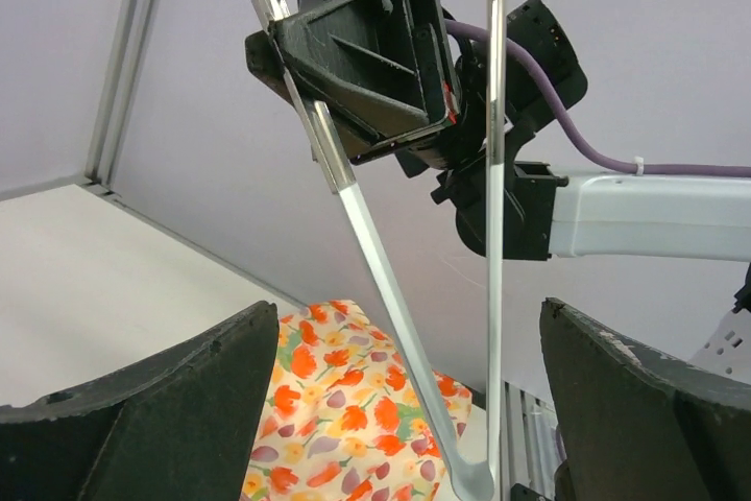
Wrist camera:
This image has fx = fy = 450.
How far forward is the orange floral cloth near (343, 446), measured from the fingertips along where the gripper points, in mm? Format: JSON -> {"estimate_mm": 61}
Measure the sideways offset of the orange floral cloth near (343, 446) from the jaws. Use mm. Format: JSON Positive means right. -> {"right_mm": -70}
